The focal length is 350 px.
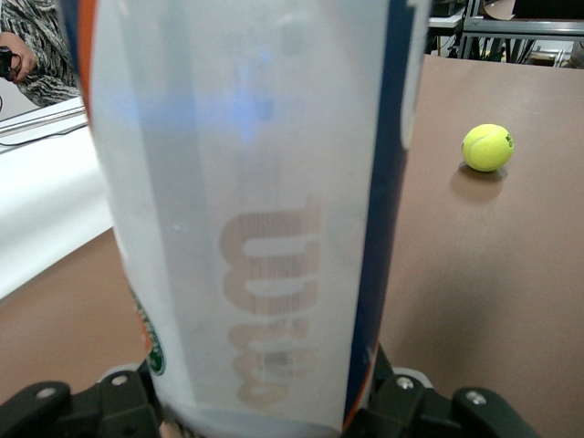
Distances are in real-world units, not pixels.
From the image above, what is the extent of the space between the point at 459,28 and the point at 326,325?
175.8 cm

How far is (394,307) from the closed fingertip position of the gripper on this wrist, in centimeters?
21.3

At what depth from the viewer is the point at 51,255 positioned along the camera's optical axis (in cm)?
45.4

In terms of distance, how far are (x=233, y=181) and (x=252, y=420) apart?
2.69 inches

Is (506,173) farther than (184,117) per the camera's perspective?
Yes

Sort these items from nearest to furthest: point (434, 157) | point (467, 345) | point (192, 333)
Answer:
1. point (192, 333)
2. point (467, 345)
3. point (434, 157)

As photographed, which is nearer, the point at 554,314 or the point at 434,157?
the point at 554,314

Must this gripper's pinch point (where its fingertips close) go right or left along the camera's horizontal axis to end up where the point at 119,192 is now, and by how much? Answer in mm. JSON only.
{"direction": "left", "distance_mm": 27}

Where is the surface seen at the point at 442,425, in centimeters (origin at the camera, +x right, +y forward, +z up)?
(4.2, 10.1, -5.8)

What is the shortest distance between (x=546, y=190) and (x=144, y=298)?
55.4cm

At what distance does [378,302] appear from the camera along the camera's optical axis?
0.090 m

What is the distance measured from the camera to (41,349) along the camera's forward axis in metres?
0.336

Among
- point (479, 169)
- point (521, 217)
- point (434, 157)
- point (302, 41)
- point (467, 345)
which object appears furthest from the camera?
point (434, 157)

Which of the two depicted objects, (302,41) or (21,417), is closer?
(302,41)

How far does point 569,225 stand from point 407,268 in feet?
0.710

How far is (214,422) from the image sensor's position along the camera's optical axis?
0.099 meters

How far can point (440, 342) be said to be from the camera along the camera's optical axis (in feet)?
1.028

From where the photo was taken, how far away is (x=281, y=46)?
2.38 inches

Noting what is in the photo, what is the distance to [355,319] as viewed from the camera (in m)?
0.088

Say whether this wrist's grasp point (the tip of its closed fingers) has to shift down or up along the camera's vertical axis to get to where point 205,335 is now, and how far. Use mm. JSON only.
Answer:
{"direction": "up", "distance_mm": 35}

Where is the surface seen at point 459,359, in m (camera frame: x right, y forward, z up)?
(0.140, 0.299, -0.117)

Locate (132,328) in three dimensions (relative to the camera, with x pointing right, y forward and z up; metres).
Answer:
(-0.161, 0.350, -0.105)

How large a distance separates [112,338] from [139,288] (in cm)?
30.6

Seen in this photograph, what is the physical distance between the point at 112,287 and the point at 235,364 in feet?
1.183

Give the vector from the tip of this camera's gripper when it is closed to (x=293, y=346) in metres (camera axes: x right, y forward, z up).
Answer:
(0.010, -0.076, 0.031)

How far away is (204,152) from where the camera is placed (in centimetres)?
6.8

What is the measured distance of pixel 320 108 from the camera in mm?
65
